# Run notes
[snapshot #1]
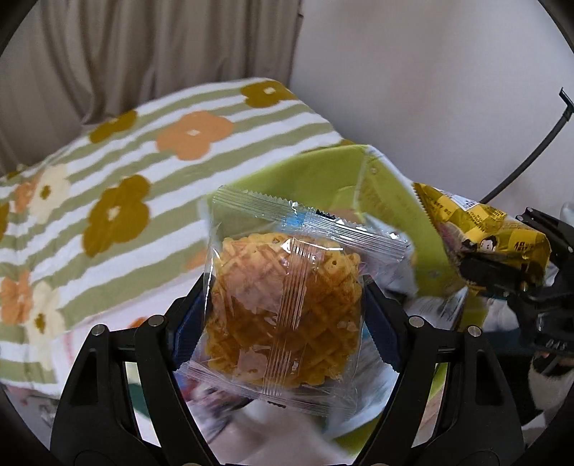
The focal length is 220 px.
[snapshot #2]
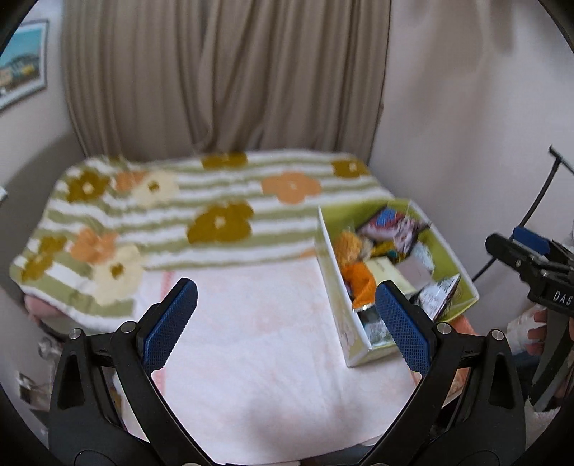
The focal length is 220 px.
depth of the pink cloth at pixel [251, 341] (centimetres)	35.0
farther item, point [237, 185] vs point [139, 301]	point [237, 185]
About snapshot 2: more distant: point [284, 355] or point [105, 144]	point [105, 144]
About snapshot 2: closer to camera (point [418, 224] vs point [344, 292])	point [344, 292]
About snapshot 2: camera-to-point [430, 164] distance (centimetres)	93.3
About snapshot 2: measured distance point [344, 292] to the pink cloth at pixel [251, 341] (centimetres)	19.0
